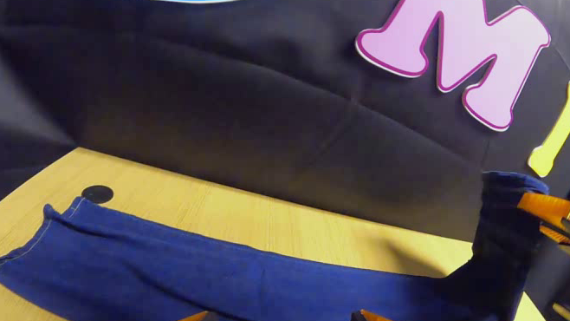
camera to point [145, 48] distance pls about 322 mm
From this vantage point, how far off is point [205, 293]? about 270 mm
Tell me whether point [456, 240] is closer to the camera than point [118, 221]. no
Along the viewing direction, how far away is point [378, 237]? about 525 mm
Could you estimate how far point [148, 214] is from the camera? about 384 mm
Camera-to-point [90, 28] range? about 285 mm
